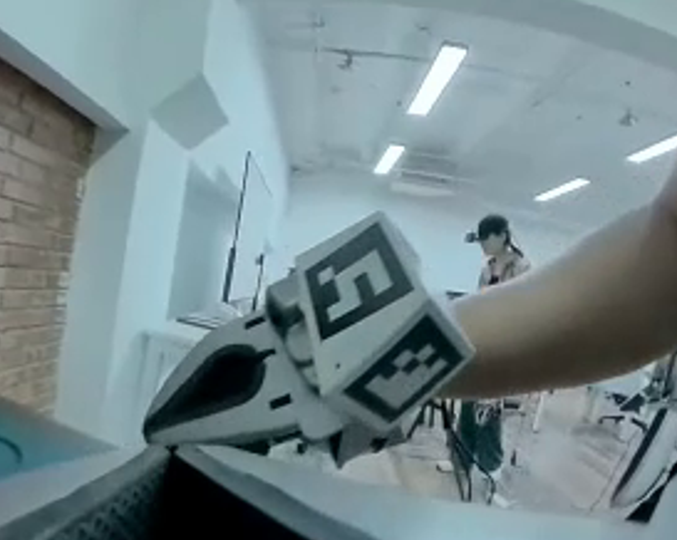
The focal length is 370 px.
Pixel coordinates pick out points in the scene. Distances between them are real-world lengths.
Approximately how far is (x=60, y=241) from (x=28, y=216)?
0.170 metres

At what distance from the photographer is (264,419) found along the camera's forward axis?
200mm

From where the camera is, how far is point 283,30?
2.874 metres

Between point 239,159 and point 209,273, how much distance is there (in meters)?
0.823

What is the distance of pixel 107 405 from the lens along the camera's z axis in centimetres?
99.2

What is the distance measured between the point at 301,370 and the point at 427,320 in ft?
0.250

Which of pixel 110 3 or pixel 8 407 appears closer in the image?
pixel 8 407

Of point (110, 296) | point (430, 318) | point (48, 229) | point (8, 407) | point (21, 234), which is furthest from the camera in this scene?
point (110, 296)

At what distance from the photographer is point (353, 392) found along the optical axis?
175 millimetres

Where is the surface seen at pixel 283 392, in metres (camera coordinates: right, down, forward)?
(-0.027, 0.069, 0.208)

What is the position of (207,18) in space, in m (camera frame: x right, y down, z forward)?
(-0.354, -0.822, 1.030)

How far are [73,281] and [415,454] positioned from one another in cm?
257.5

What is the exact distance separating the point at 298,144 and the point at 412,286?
493.1 cm

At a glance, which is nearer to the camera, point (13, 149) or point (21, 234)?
point (13, 149)

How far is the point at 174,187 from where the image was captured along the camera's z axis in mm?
1326

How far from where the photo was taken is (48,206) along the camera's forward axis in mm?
820

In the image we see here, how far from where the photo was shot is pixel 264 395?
0.690 ft

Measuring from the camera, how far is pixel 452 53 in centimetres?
284.3

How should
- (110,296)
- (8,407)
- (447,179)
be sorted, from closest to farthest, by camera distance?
(8,407) < (110,296) < (447,179)

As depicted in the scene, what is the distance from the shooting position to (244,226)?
87.94 inches

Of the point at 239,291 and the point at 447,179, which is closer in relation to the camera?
the point at 239,291

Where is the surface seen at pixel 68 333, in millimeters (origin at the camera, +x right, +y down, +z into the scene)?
(-830, 216, 961)

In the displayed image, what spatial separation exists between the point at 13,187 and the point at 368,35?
313.4cm
